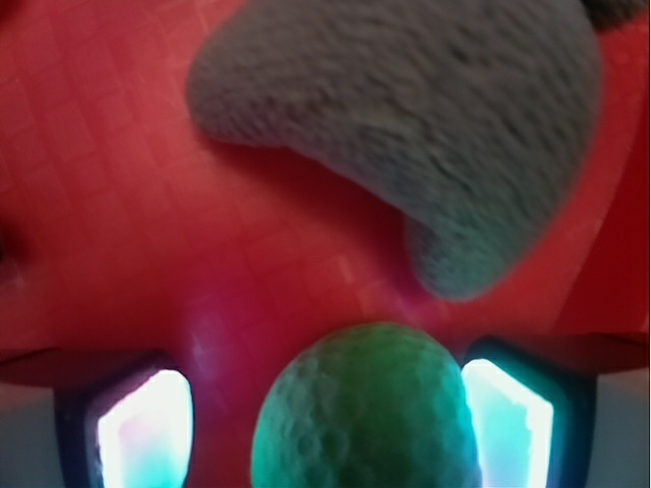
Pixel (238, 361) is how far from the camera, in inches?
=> Around 3.0 inches.
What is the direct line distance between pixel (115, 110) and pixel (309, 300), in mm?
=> ~55 millimetres
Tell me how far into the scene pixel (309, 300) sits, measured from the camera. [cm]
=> That's 7.5 centimetres.
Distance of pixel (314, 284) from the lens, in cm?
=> I'd say 7.5 centimetres.
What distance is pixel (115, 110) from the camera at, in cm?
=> Maybe 6.3 centimetres.
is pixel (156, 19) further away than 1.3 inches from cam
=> Yes
